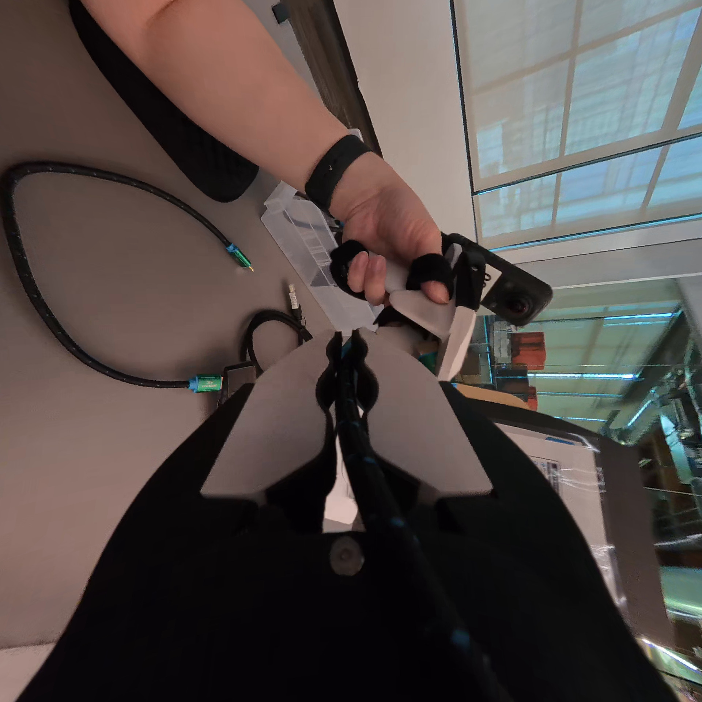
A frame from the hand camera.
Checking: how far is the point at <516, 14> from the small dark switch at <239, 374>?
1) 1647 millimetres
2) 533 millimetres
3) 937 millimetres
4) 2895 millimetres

4

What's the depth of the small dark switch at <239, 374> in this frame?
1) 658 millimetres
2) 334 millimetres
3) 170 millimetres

2

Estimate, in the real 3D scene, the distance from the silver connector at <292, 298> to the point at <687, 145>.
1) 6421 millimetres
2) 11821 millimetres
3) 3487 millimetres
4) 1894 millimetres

3

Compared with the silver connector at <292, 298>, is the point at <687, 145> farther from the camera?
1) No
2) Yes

2

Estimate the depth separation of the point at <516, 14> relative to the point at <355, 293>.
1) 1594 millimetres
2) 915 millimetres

1

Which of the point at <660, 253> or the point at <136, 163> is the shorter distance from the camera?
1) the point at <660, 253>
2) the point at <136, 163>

2

